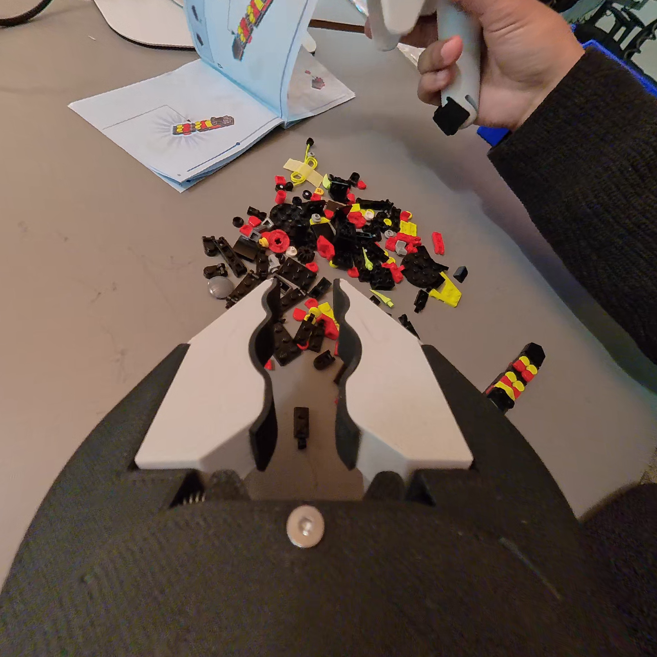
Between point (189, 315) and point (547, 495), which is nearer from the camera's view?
point (547, 495)

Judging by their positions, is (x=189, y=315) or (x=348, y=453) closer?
(x=348, y=453)

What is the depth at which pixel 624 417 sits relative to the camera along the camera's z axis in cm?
28.7

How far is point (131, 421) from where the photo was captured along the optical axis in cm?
7.0

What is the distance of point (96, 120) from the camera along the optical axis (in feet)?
0.69

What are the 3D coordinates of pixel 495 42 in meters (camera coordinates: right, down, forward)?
(0.119, -0.206, 0.223)

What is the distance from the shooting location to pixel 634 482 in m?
0.26

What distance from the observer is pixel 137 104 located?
229 millimetres

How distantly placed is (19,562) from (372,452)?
64mm

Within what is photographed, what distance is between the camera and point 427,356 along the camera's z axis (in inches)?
3.64

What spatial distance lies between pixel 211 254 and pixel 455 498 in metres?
0.19

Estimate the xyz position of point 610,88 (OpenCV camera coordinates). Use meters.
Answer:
(0.190, -0.163, 0.216)

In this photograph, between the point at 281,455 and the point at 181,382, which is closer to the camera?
the point at 181,382

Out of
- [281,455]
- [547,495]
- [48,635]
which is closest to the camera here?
[48,635]

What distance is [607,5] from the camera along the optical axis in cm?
282.3

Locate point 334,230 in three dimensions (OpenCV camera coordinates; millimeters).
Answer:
(4, -80, 252)

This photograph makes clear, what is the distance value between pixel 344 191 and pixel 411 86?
274 mm

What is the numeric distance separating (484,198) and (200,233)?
0.32m

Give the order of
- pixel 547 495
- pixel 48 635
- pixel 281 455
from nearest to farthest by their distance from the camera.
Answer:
pixel 48 635, pixel 547 495, pixel 281 455

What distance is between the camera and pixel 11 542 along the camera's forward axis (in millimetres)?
120

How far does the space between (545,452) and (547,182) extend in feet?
0.67

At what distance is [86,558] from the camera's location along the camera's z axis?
5.0 cm

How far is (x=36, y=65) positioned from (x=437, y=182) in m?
0.36
